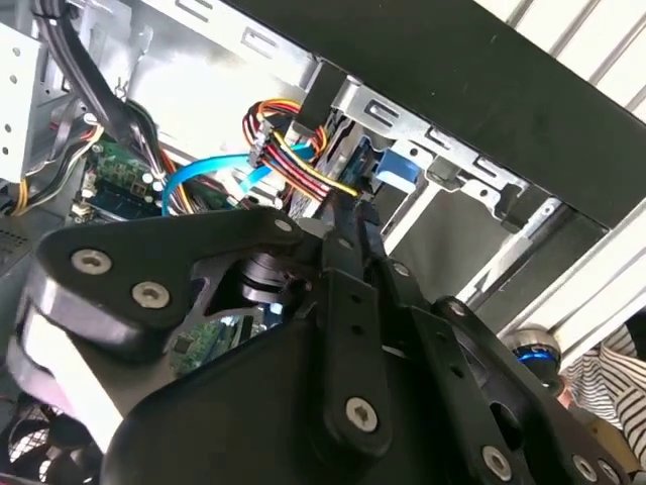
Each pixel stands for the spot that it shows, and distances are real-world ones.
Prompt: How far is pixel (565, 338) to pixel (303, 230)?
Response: 42.8 cm

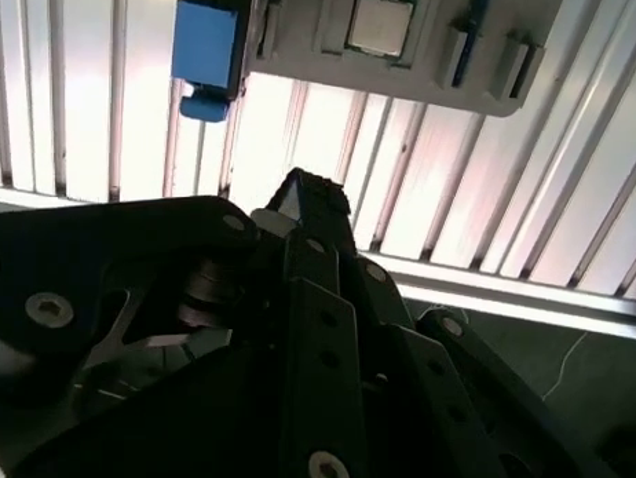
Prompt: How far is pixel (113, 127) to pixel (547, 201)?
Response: 31.3 cm

